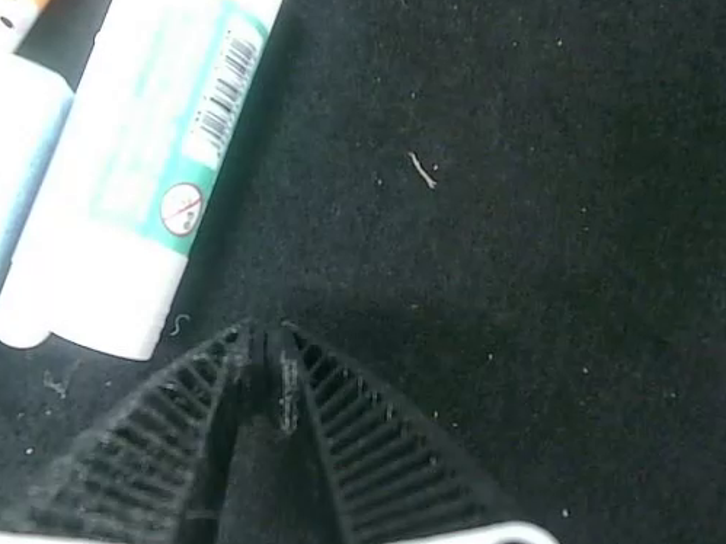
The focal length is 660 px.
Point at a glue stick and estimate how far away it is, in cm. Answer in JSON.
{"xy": [115, 218], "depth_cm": 12.3}
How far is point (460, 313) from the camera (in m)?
0.147
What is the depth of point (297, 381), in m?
0.118
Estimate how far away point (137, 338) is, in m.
0.127
